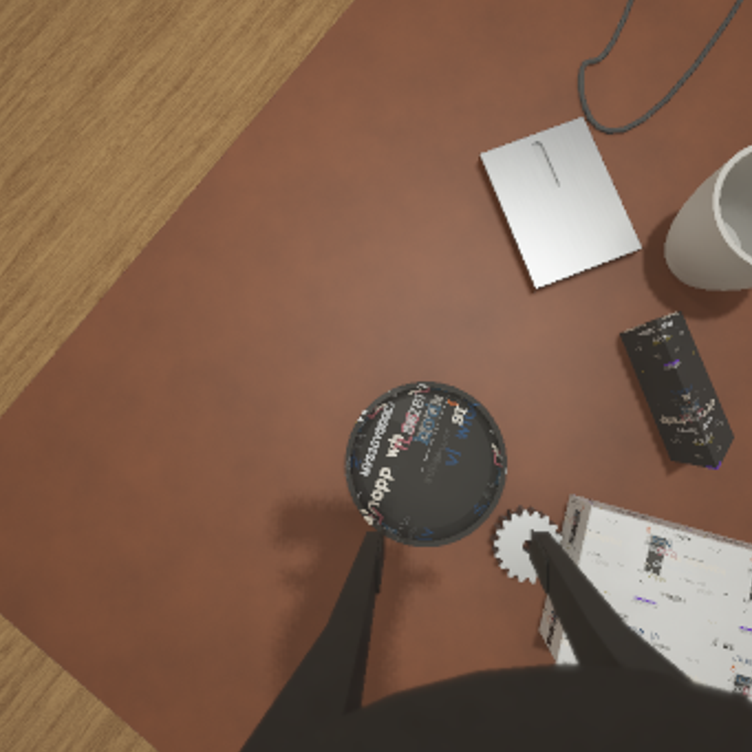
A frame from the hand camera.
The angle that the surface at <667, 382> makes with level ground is 89 deg.
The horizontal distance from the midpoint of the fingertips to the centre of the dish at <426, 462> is 1 centimetre.
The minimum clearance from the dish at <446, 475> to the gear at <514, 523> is 1 centimetre.
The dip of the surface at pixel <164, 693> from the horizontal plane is 0 deg.
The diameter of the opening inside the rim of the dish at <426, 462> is 12 centimetres.
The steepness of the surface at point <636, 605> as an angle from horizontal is 0 deg.
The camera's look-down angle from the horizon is 84 deg.
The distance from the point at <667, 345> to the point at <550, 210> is 15 centimetres.
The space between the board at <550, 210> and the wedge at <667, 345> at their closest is 6 centimetres.
